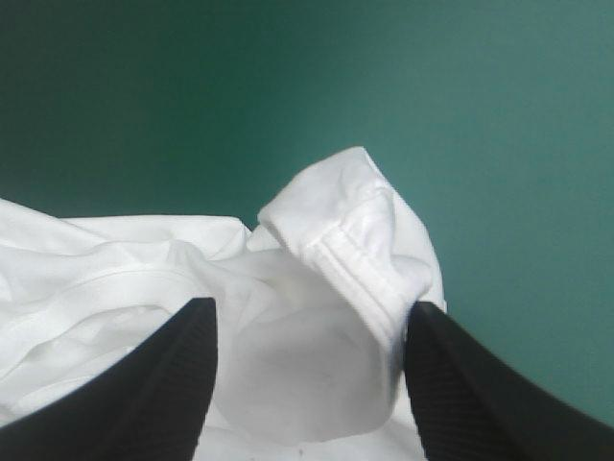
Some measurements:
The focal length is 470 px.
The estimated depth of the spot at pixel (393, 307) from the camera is 0.112 m.
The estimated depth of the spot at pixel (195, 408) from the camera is 0.103 m.
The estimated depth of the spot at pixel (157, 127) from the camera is 0.308 m.
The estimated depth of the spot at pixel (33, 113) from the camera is 0.329 m.
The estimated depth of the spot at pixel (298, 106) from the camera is 0.292 m.
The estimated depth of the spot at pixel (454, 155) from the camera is 0.266 m.
